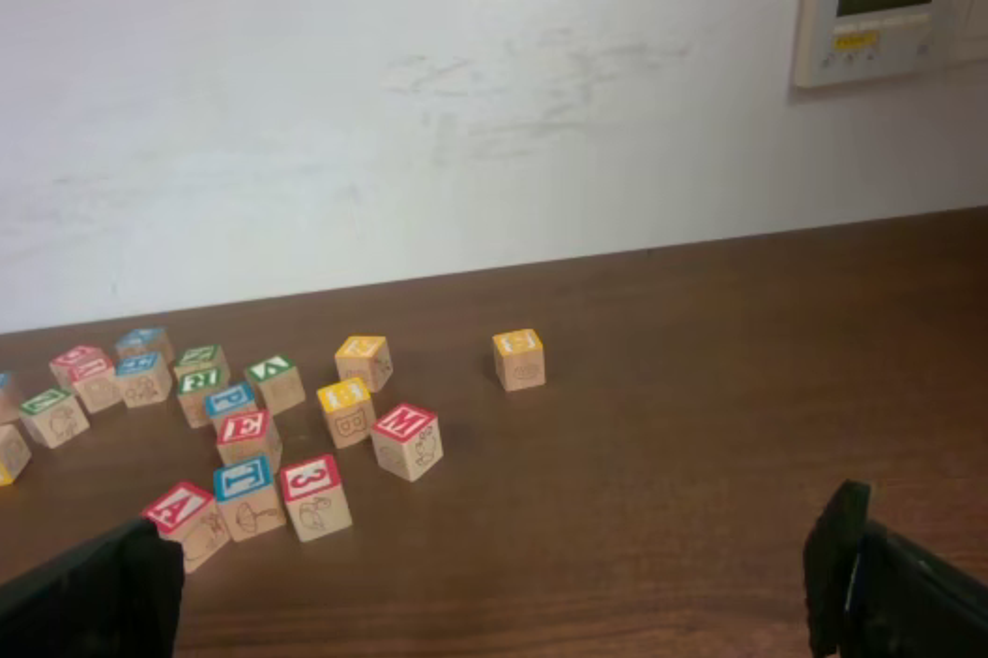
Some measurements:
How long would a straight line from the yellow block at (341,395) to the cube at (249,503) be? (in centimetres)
~9.6 centimetres
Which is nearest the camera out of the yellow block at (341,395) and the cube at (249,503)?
the cube
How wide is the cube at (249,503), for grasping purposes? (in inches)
~1.2 inches
